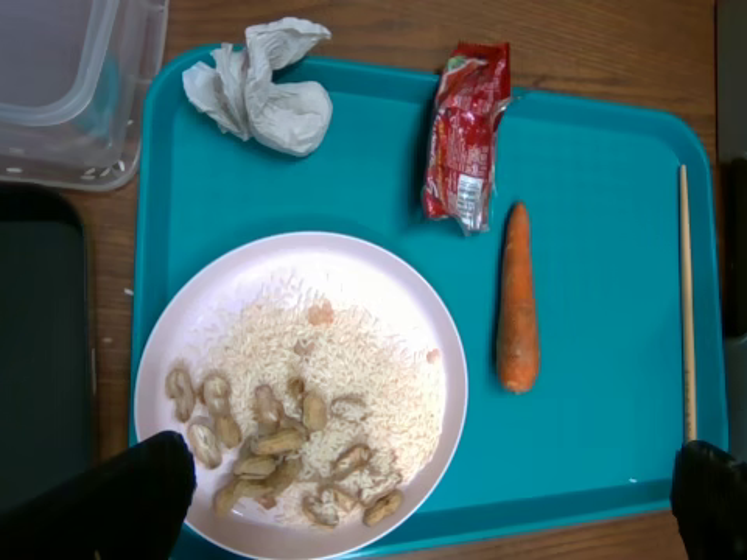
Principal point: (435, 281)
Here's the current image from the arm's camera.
Tell me the x, y and z of the red crinkled snack wrapper as seen from the camera, in inches, with x right, y down, z forward.
Answer: (1.1, -5.1, 13.3)
